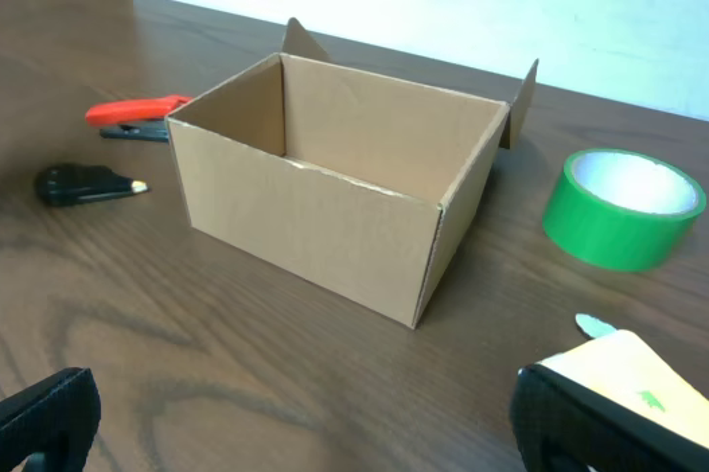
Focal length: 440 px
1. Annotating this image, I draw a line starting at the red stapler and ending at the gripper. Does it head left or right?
Right
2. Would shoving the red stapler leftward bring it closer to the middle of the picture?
No
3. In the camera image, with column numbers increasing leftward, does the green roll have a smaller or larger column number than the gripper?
Smaller
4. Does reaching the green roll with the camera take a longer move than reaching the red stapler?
No
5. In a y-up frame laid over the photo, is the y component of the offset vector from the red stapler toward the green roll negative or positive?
Negative
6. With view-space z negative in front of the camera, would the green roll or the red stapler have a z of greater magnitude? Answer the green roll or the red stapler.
The red stapler
